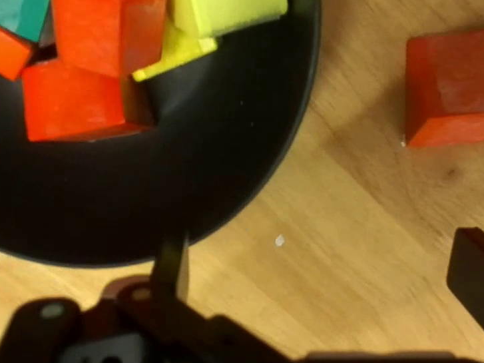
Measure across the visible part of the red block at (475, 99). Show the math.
True size: about 4.2 cm
Endpoints: (467, 32), (480, 140)
Apparent size = sqrt((480 - 467)^2 + (140 - 32)^2) = 109 px
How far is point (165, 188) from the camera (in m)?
0.20
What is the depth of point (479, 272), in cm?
14.3
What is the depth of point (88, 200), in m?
0.20
